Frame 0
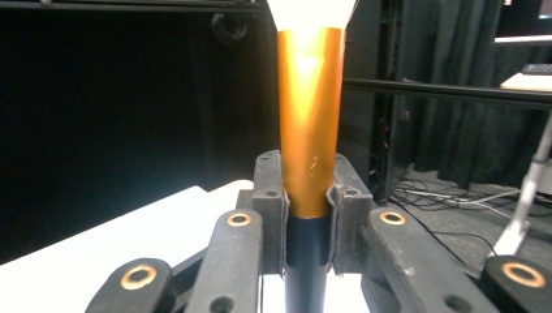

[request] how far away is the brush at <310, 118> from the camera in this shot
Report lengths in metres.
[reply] 0.08 m.
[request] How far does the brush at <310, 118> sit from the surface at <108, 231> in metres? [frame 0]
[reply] 0.41 m.
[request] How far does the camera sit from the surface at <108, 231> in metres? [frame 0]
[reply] 0.39 m.
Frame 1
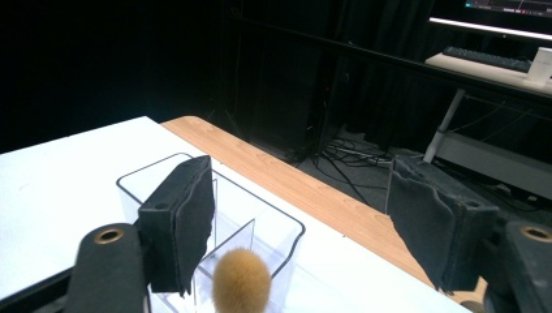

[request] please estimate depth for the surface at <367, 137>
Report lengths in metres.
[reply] 2.09 m.
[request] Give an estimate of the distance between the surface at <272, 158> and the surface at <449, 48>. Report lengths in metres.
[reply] 1.12 m.
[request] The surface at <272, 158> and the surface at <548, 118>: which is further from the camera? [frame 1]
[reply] The surface at <548, 118>.
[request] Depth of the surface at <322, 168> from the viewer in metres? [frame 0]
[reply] 0.08 m.
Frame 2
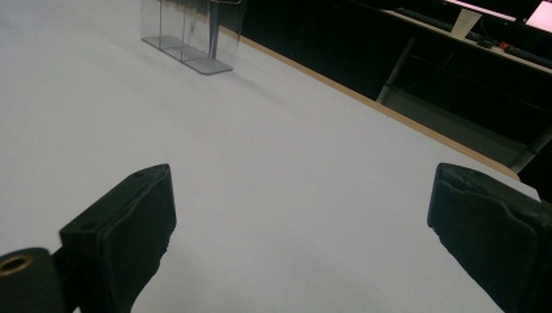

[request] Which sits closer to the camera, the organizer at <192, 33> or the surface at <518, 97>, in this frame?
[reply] The organizer at <192, 33>.
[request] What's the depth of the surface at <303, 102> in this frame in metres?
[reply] 0.38 m.
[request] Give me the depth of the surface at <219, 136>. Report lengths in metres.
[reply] 0.26 m.
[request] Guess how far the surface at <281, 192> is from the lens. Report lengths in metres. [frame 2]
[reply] 0.23 m.
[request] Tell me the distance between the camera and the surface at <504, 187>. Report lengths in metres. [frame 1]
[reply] 1.70 m.
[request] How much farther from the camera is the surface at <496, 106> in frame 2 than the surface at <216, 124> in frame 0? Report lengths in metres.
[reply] 0.26 m.
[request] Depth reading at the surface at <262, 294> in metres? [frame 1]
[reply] 0.09 m.
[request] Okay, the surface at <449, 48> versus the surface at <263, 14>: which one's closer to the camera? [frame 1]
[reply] The surface at <449, 48>.
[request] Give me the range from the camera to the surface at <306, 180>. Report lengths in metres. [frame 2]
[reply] 0.25 m.
